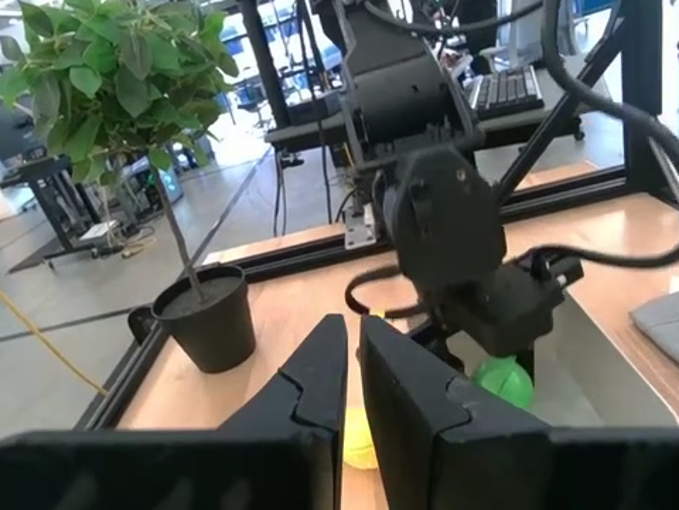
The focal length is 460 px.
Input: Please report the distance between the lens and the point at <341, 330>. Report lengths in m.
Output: The point at <341, 330> sits about 0.09 m away.
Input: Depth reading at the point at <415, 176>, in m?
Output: 0.25 m from the camera.
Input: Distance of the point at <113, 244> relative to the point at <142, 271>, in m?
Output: 0.88 m
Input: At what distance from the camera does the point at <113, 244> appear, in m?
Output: 4.19 m from the camera.
